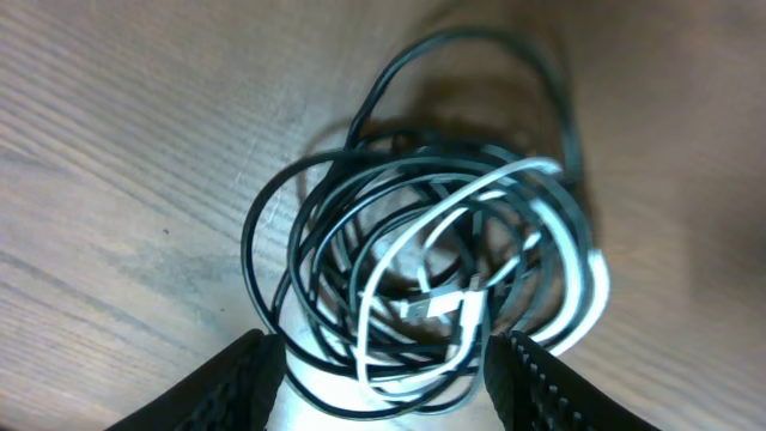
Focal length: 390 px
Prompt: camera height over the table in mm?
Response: 181

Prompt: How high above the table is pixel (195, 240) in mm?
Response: 0

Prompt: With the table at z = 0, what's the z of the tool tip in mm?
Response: 102

